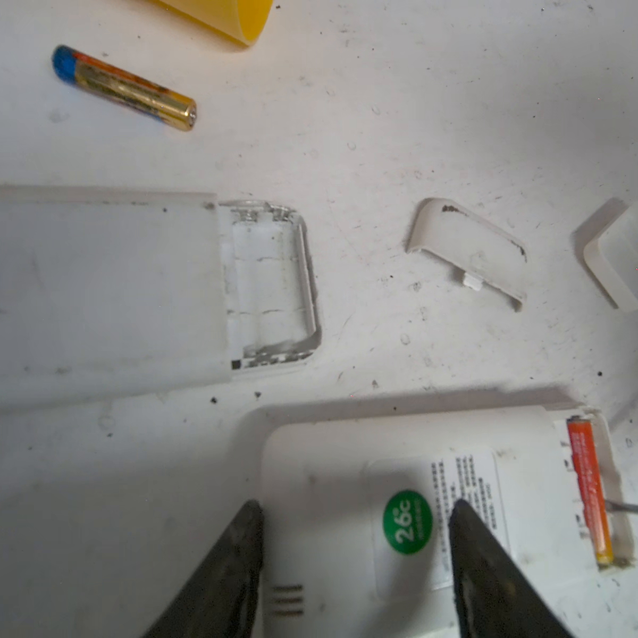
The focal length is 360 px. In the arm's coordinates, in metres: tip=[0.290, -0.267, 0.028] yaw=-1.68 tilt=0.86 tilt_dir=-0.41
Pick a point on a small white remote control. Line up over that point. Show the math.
Small white remote control: pixel (332, 459)
Spot straight below the gripper: (349, 517)
Offset right in the image ~ -0.005 m
Offset up in the image ~ 0.014 m
Image right, in the arm's axes = (cos(yaw), sin(yaw)) = (cos(-1.68), sin(-1.68)) = (-0.109, -0.994)
Image up, in the arm's axes = (-sin(yaw), cos(yaw)) = (0.994, -0.109)
Move = offset right * image right + offset up * image up = -0.005 * (-0.109, -0.994) + 0.014 * (0.994, -0.109) = (0.014, 0.003) m
New position = tip + move = (0.290, -0.267) + (0.014, 0.003) = (0.304, -0.264) m
Length of the move = sqrt(0.014**2 + 0.003**2) = 0.014 m
Already lined up (within 0.02 m)? 0.014 < 0.02, so yes
